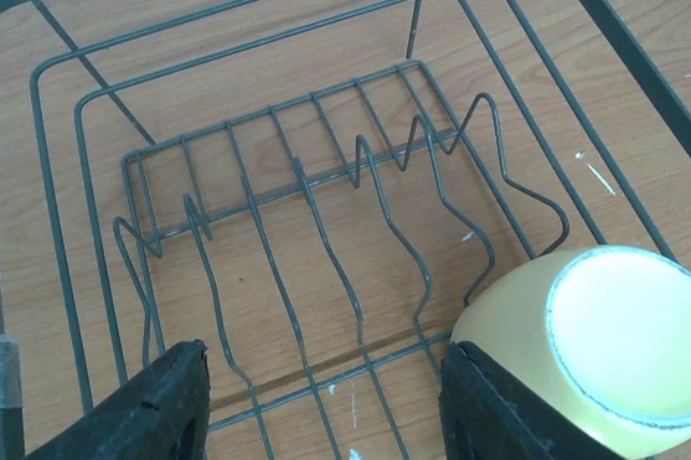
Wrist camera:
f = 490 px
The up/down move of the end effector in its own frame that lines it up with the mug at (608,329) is 2.8 centimeters down.
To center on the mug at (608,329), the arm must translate right.
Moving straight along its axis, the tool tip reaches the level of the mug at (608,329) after 4.7 centimeters.
